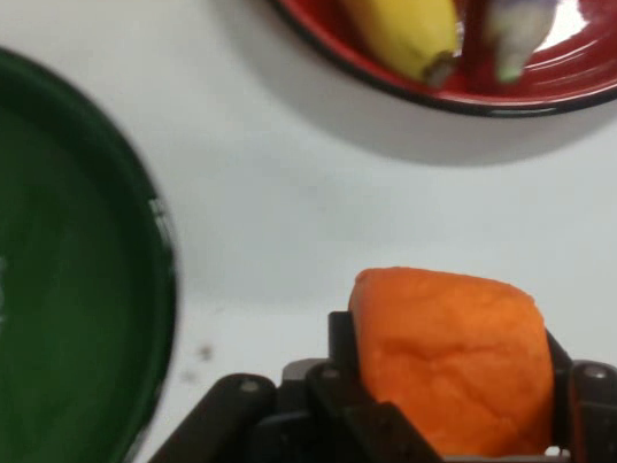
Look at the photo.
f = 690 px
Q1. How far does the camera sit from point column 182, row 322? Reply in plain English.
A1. About 29.9 cm from the camera.

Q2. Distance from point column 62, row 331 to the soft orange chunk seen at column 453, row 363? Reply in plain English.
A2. Straight line: 20.0 cm.

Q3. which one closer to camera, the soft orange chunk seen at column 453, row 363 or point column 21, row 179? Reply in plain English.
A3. The soft orange chunk seen at column 453, row 363 is nearer the lens.

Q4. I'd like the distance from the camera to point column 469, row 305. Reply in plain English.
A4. 15.0 cm.

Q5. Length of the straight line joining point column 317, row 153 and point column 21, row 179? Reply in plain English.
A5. roughly 12.7 cm

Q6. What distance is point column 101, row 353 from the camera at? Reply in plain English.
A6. 28.8 cm, roughly.

